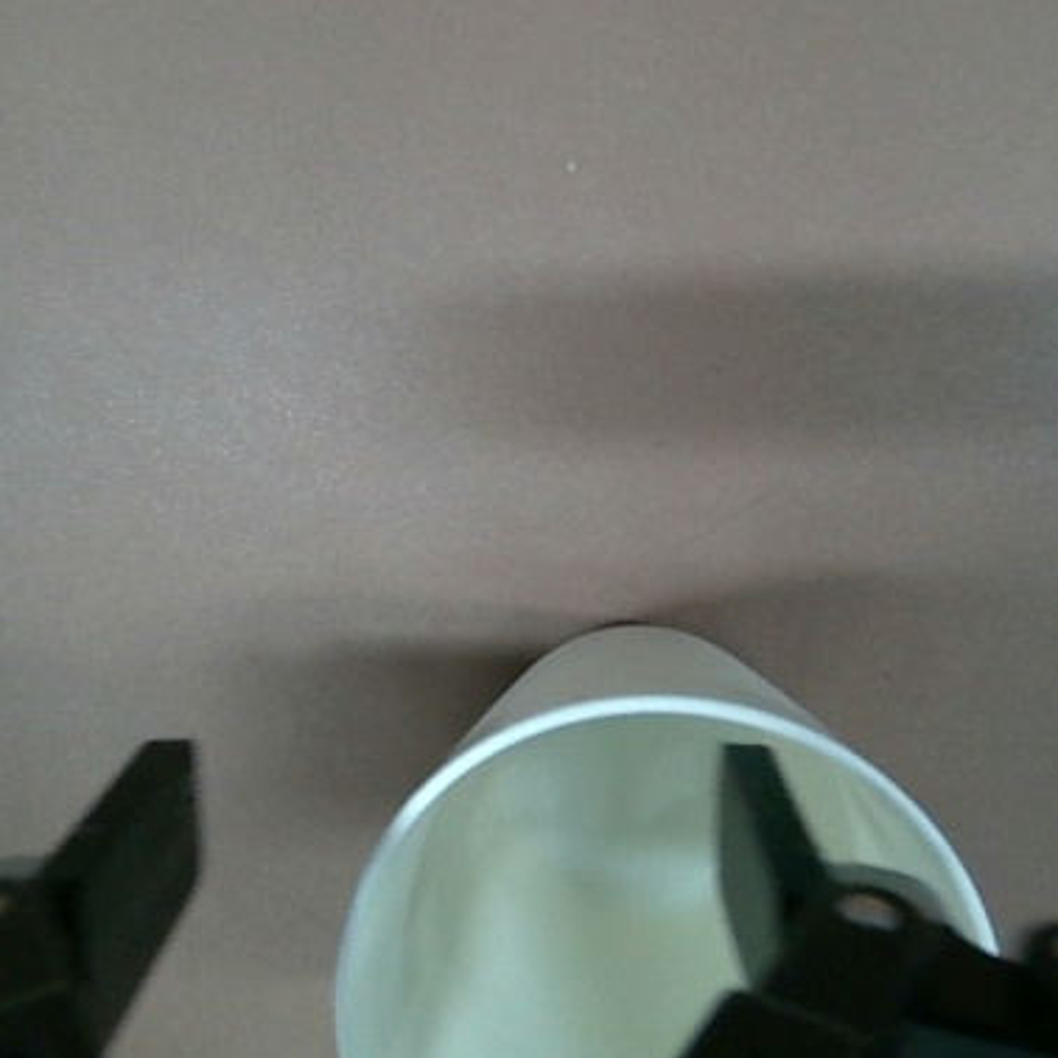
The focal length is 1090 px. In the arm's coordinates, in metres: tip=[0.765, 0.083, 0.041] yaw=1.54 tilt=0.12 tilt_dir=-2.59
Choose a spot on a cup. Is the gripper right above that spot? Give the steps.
Cup: at (535, 922)
Going straight down, the gripper lands at: (455, 819)
Offset right in the picture ≈ 0.010 m
Offset up in the picture ≈ -0.028 m
Picture right, in the arm's axes = (cos(yaw), sin(yaw)) = (cos(1.54), sin(1.54)) = (0.031, 1.000)
Picture up, in the arm's axes = (-sin(yaw), cos(yaw)) = (-1.000, 0.031)
Move = offset right · picture right + offset up · picture up = 0.010 · (0.031, 1.000) + (-0.028) · (-1.000, 0.031) = (0.028, 0.009) m
Target = tip + move = (0.765, 0.083) + (0.028, 0.009) = (0.793, 0.092) m
Distance to move = √(0.028² + 0.009²) = 0.029 m
Lined up (within 0.02 m)? 0.029 ≥ 0.02, so no
